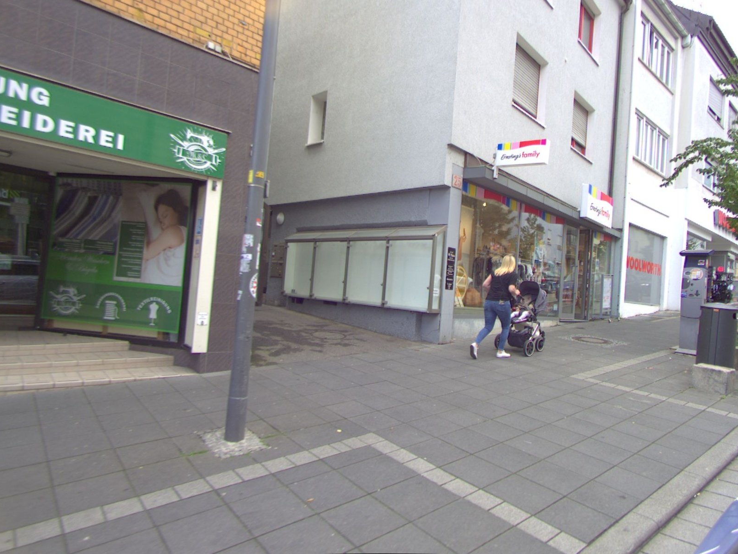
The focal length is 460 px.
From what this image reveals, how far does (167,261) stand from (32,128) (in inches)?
82.1

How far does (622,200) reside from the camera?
1396cm

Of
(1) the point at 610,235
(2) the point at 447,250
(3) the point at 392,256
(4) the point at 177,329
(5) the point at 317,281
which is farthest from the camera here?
(1) the point at 610,235

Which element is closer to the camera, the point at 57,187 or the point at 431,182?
the point at 57,187

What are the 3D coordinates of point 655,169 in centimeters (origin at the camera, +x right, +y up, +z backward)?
(983, 354, -1536)

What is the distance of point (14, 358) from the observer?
17.0ft

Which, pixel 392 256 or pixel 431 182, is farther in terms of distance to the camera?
pixel 392 256

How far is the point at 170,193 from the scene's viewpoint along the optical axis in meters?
6.17

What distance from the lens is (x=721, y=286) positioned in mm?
21207

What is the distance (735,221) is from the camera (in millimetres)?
10763

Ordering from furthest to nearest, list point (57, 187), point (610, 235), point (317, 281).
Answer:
point (610, 235) > point (317, 281) > point (57, 187)

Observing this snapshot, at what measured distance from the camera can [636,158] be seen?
14385 mm

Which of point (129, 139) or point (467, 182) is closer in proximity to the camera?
point (129, 139)

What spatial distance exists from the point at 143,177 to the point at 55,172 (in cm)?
131

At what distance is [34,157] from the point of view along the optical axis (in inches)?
224

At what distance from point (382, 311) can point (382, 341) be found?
3.58 ft

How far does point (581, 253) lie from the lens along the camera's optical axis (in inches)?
559

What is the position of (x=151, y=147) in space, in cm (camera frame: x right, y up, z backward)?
(-246, 141, -526)

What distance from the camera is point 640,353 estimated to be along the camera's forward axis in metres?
7.93

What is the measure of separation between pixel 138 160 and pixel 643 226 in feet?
49.8

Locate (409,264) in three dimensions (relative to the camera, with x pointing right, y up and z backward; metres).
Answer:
(0.80, 0.23, -8.84)

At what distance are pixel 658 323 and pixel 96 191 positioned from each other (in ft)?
43.9

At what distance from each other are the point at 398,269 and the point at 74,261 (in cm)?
535
